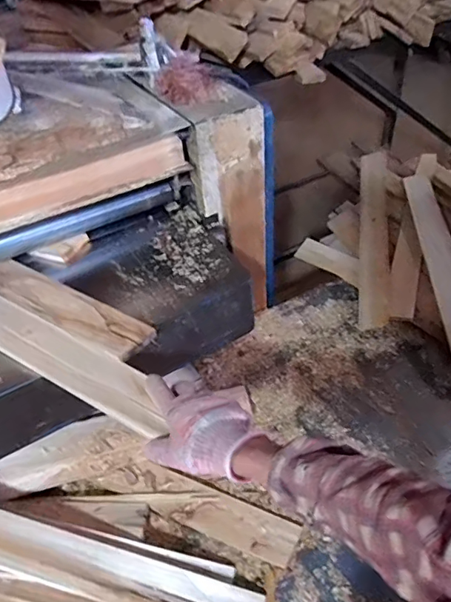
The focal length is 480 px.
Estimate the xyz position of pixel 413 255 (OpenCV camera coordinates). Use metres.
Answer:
(0.412, -0.098, 1.038)

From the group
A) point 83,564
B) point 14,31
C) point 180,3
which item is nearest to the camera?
point 83,564

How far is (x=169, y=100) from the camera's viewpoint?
2.712 feet

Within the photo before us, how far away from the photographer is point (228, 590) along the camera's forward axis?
647 mm

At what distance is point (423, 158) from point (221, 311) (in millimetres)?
706

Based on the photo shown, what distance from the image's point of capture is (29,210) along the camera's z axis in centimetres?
74.7

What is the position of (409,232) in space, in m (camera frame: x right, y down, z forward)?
(0.412, -0.151, 1.064)

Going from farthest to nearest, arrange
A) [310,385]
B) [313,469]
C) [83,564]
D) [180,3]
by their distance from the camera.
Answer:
[180,3], [310,385], [83,564], [313,469]

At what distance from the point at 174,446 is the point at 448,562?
1.014 feet

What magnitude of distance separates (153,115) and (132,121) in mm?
40

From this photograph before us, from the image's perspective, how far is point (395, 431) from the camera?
83.3 cm

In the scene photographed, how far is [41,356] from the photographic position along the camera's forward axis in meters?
0.671

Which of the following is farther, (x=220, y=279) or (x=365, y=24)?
(x=365, y=24)

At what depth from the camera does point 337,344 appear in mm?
997

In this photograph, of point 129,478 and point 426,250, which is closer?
point 129,478

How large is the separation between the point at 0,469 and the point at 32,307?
264 millimetres

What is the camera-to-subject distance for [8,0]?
1.377m

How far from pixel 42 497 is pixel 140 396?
31.4 centimetres

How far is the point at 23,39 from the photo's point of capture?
140.6 centimetres

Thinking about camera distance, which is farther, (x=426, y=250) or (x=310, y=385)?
(x=426, y=250)

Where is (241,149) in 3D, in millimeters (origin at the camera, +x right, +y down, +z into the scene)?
(31, -248, 838)

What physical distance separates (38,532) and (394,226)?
91.2 centimetres

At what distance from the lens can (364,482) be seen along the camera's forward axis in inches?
15.60
